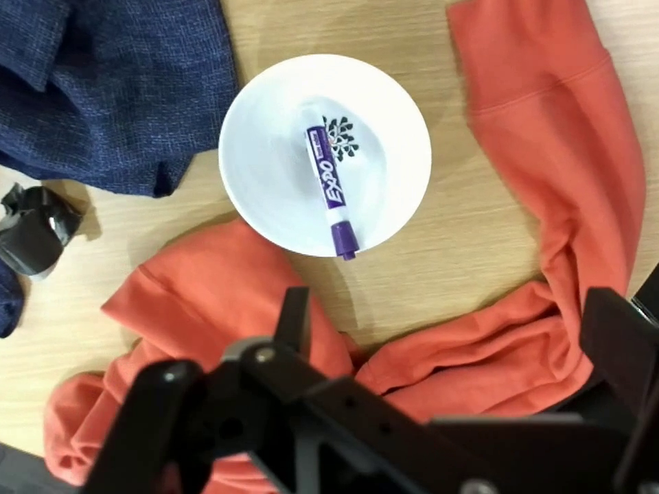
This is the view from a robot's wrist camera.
In three-dimensional space, how far apart are the round white bowl at column 270, row 158 and the surface at column 142, row 28? 5.2 inches.
Could you work out the distance between the surface at column 495, row 261 and the surface at column 338, row 130? 7.4 inches.
Please determine whether the round white bowl at column 270, row 158 is closer to the camera than the surface at column 466, row 361. Write 1 for yes and 0 for no. 1
